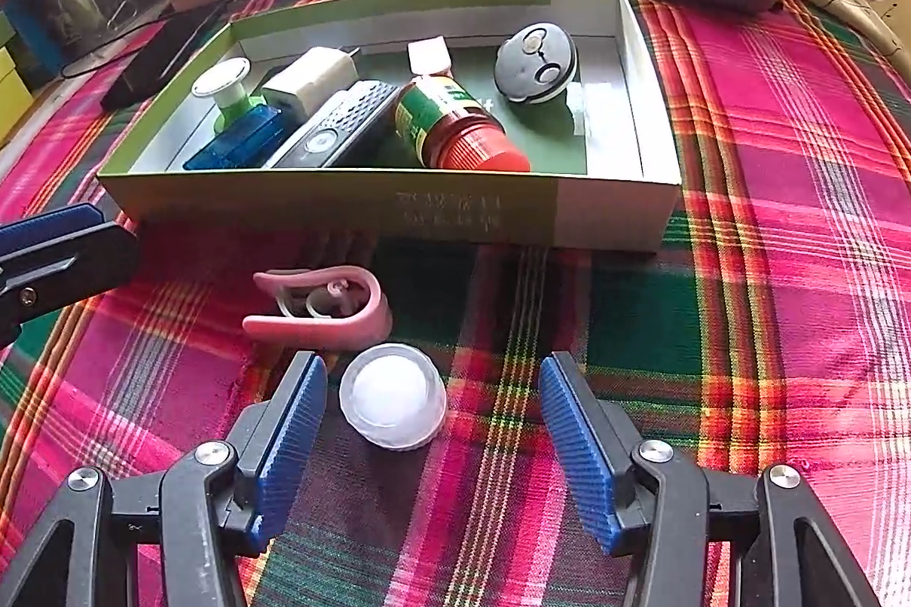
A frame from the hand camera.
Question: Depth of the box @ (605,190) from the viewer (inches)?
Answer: The camera is 5.0 in from the box @ (605,190).

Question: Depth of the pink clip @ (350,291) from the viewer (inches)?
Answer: The camera is 5.7 in from the pink clip @ (350,291).

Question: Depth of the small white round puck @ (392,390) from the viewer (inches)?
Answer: The camera is 4.6 in from the small white round puck @ (392,390).

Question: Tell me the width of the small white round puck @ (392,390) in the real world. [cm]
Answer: 3.0 cm

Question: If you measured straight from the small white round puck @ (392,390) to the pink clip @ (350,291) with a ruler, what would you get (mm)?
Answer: It comes to 39 mm.

